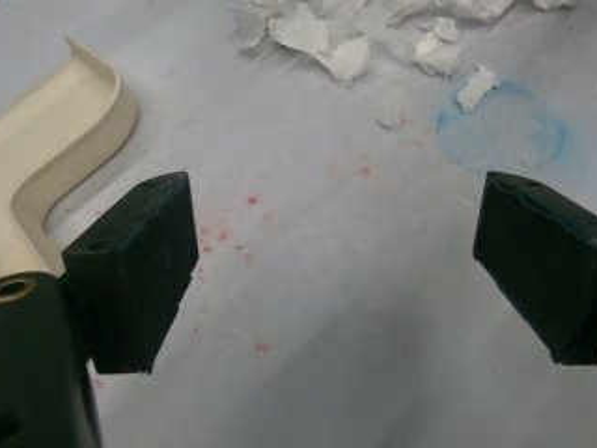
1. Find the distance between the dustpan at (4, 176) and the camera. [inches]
8.2
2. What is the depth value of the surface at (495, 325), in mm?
115
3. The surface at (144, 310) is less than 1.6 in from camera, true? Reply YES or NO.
NO
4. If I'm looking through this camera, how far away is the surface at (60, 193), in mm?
186
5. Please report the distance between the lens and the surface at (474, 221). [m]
0.134
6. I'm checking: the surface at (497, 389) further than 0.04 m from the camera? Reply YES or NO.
YES
